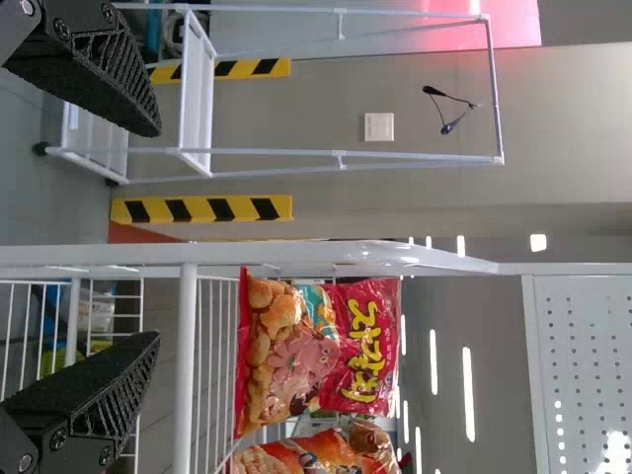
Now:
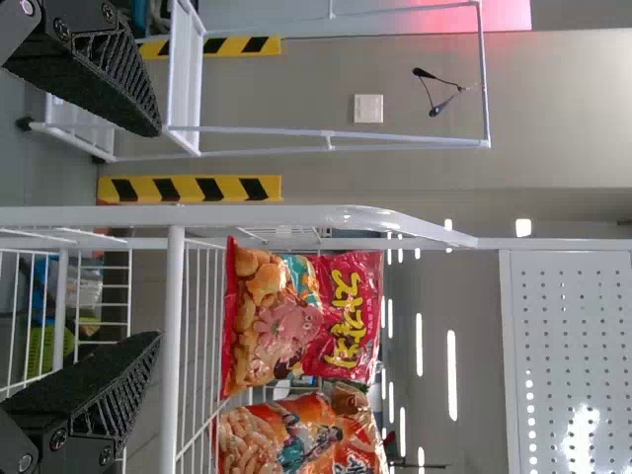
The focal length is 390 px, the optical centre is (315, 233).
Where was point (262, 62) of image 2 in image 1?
[271, 84]
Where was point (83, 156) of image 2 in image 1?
[97, 179]
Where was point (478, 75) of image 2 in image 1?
[489, 91]
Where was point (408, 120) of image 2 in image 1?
[419, 138]
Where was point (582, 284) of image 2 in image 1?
[611, 312]
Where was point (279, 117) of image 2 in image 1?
[290, 136]
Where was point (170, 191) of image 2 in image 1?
[181, 211]
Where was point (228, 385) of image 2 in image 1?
[242, 423]
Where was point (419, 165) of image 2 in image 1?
[431, 182]
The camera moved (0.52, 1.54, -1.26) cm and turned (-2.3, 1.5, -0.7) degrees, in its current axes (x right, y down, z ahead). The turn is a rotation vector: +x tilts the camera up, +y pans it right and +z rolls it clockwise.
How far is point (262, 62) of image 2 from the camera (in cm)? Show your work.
Match in image 1: (271, 84)
Lens distortion: small
With the camera's turn undone = (271, 84) rotated by (2.3, -1.5, 0.7) degrees = (262, 65)
Disparity in y = 65 - 62 = 3 px, too small to triangulate
Depth by eye ≈ 168.1 cm
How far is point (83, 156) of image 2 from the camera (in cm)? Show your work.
Match in image 1: (97, 179)
Lens distortion: small
With the camera's turn undone = (97, 179) rotated by (2.3, -1.5, 0.7) degrees = (83, 159)
Disparity in y = 159 - 156 = 3 px, too small to triangulate
Depth by eye ≈ 156.4 cm
